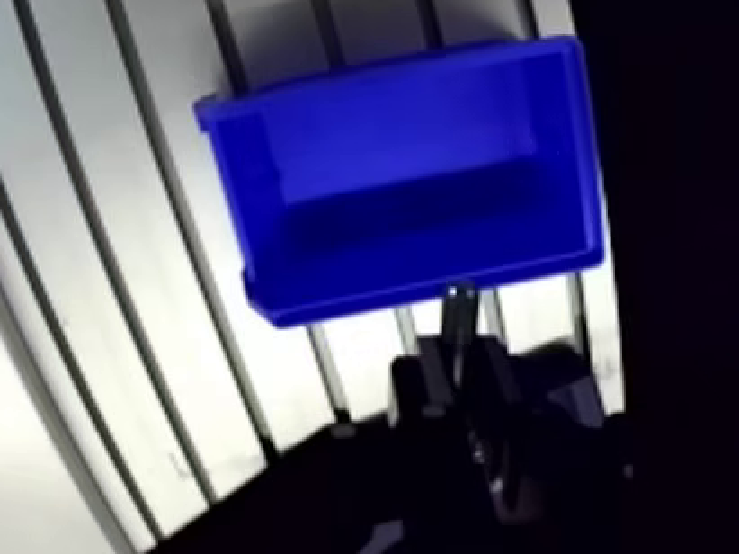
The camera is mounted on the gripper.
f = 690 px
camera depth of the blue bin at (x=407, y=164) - 34.9 centimetres
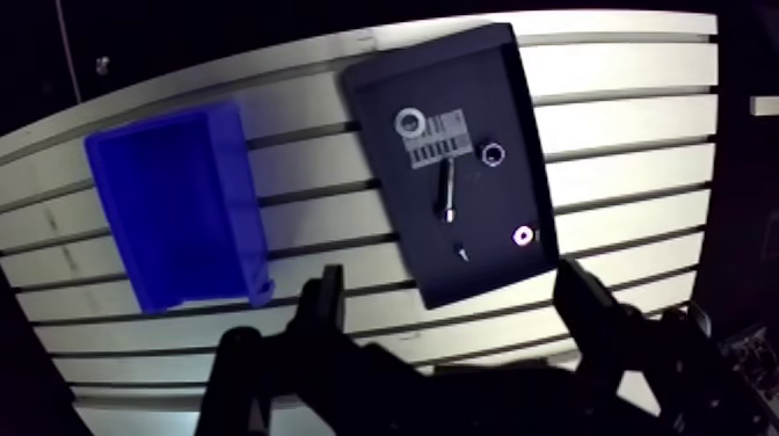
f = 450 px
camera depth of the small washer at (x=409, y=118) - 33.2 centimetres
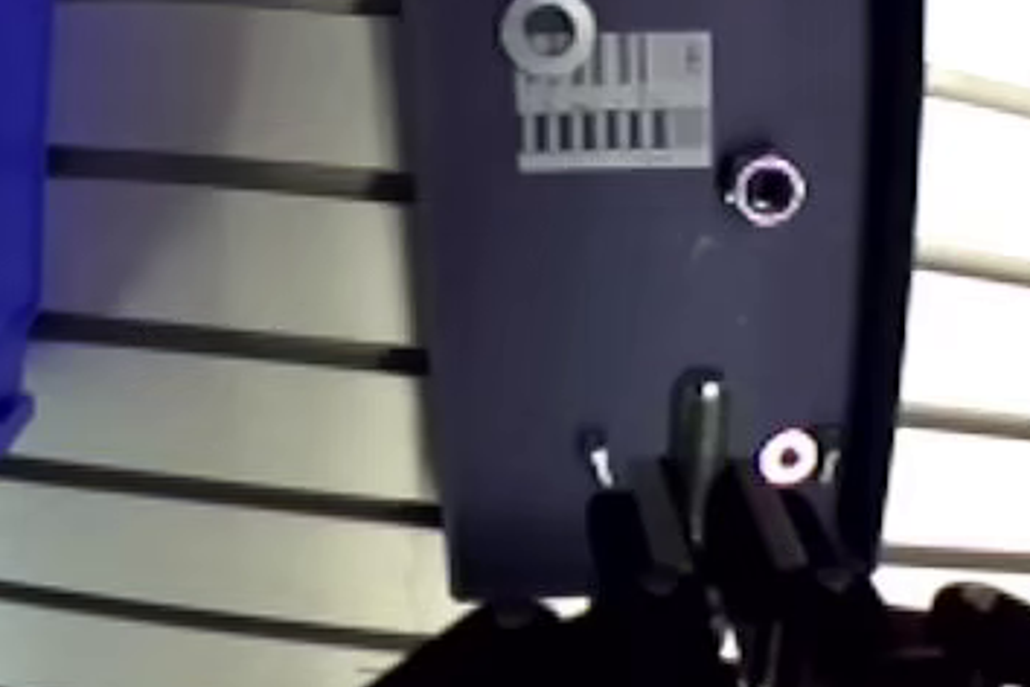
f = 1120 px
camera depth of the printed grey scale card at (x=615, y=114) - 27.9 centimetres
